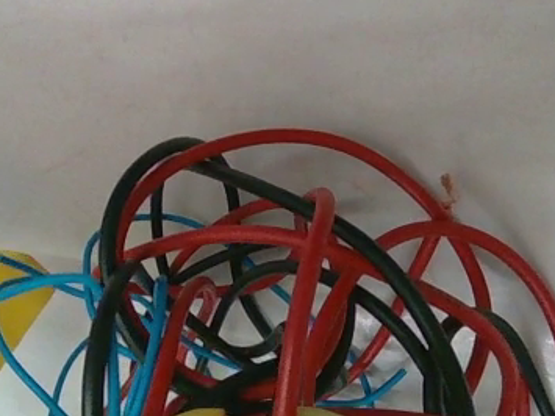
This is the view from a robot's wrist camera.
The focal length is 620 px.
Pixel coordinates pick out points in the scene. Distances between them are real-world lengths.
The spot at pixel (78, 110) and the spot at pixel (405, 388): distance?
They're about 12.3 centimetres apart.
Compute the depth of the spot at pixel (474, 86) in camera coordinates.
The spot at pixel (474, 86) sits about 12.6 centimetres away.
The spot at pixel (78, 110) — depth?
It's 18.5 centimetres away.
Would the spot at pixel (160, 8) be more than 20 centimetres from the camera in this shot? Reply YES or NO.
NO.
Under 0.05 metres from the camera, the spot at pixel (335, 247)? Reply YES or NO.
NO.
